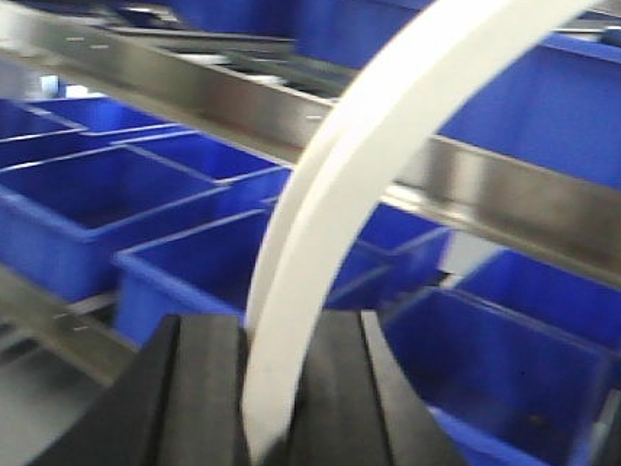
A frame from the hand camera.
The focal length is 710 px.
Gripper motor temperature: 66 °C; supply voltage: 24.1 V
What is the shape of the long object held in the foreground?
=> Long and curved
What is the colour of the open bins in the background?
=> Blue
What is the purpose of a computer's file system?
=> A file system organises how data is stored, named and retrieved on a storage device.
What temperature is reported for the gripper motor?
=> The reported gripper motor temperature is 66 °C.
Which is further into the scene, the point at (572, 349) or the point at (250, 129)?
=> The point at (572, 349)
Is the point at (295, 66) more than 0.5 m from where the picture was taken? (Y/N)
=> Y
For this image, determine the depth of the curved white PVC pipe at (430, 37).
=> Approx. 0.091 m
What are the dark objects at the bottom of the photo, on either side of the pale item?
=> They appear to be the fingers of the gripper.
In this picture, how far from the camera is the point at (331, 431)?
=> Approx. 0.088 m
